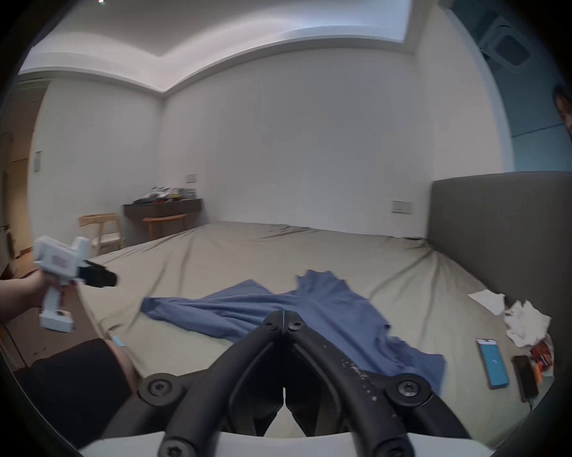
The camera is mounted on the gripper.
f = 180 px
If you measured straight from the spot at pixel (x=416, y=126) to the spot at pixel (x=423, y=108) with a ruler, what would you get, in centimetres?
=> 21.1cm
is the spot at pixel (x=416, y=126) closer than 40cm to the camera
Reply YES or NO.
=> NO
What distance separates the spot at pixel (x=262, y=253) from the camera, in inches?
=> 36.2in
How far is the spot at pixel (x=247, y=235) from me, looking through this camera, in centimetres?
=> 127.2cm
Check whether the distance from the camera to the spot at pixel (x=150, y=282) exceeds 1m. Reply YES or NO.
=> NO
